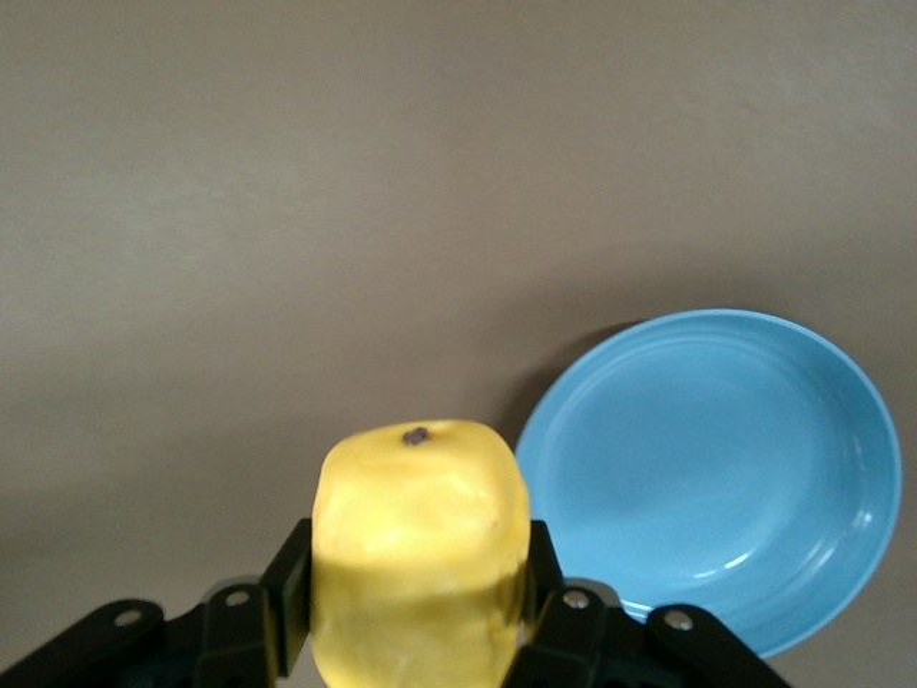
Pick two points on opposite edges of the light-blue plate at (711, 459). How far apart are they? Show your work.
Physical size: about 19.1 cm
Edge pixels: (563, 375), (875, 568)
Size in pixels = sqrt((875 - 563)^2 + (568 - 375)^2) = 367 px
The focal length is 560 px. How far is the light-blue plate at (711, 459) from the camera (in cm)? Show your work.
Depth = focal length * physical size / size in pixels = 560 * 19.1 / 367 = 29.1 cm
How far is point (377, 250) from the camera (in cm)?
28.2
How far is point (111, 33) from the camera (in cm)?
26.4
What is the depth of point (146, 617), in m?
0.107
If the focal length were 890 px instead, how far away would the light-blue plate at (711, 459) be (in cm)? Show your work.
Depth = focal length * physical size / size in pixels = 890 * 19.1 / 367 = 46.3 cm
